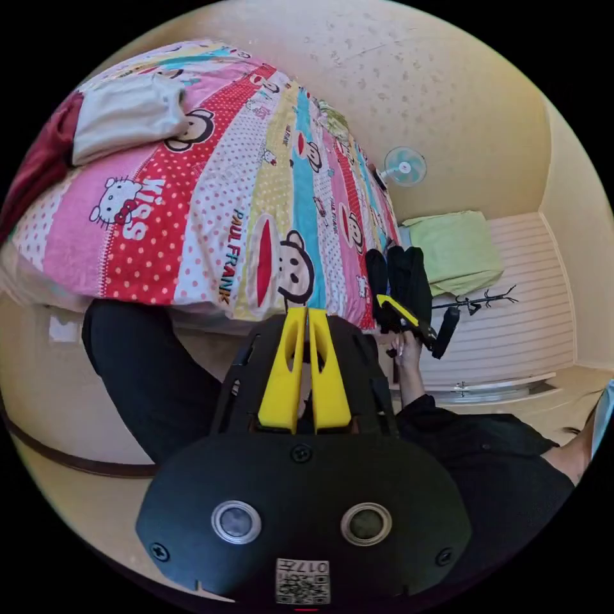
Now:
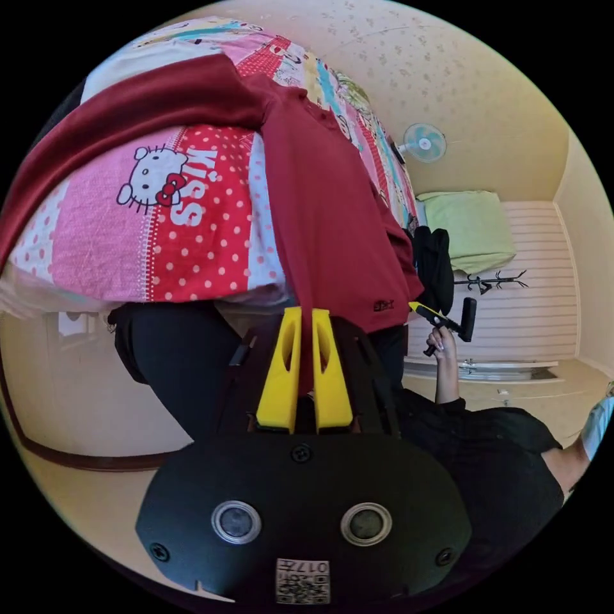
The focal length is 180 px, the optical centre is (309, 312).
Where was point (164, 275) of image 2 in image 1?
[114, 277]
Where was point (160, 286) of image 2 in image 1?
[111, 285]
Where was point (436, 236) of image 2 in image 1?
[409, 255]
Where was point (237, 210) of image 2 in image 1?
[175, 227]
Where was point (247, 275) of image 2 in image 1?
[177, 282]
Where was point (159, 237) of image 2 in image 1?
[113, 247]
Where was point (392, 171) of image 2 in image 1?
[369, 196]
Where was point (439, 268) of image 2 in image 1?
[412, 287]
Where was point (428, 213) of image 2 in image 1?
[414, 238]
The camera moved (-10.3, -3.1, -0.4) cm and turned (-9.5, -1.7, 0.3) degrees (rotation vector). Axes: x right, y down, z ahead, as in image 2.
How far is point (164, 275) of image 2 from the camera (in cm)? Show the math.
In image 1: (114, 277)
Lens distortion: too large to triangulate
Estimated depth ≈ 15.0 cm
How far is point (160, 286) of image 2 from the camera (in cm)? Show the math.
In image 1: (111, 285)
Lens distortion: too large to triangulate
Estimated depth ≈ 15.1 cm
